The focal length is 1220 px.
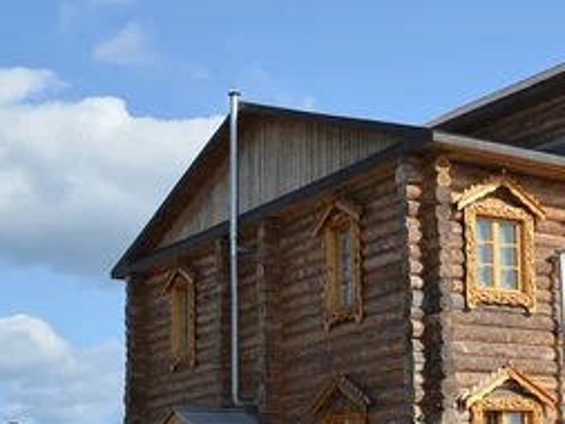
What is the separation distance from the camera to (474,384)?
66.0 feet

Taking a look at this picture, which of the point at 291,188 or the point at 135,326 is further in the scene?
the point at 135,326

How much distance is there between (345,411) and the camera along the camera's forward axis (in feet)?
70.8

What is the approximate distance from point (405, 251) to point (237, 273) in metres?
6.29

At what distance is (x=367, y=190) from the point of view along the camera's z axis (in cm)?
2188

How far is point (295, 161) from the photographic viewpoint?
80.2 ft

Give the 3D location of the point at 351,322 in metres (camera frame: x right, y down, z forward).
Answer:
(1.24, 1.98, 21.84)

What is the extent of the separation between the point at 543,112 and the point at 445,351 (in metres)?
8.28

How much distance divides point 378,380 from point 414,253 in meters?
2.37

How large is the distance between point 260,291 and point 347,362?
10.4 feet

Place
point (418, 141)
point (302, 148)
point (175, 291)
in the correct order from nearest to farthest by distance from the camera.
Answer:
point (418, 141), point (302, 148), point (175, 291)

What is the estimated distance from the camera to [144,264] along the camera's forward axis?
97.4ft

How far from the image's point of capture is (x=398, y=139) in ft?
68.7

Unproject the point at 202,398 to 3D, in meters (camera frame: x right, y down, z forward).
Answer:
(-1.76, 4.08, 26.77)

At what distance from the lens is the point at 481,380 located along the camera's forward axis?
20.2m

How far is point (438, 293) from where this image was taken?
784 inches

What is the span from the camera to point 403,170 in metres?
20.3

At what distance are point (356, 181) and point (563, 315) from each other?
443cm

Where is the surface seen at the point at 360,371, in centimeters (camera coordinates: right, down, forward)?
(137, 282, 2141)

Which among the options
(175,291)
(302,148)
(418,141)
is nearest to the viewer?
(418,141)

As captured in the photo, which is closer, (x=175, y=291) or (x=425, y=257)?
(x=425, y=257)

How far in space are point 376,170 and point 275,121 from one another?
15.1ft

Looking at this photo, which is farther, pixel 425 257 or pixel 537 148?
pixel 537 148
